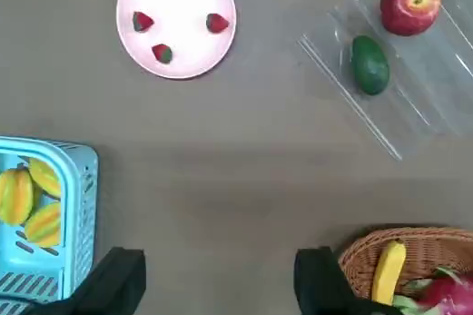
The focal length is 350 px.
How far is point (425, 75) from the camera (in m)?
0.636
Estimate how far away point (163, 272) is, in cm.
68.8
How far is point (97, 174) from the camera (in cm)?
64.2
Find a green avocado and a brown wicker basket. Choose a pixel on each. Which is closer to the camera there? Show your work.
Green avocado: pixel (370, 64), depth ≈ 54.9 cm
Brown wicker basket: pixel (457, 249), depth ≈ 67.3 cm
Comparison: 54.9 < 67.3
Closer: green avocado
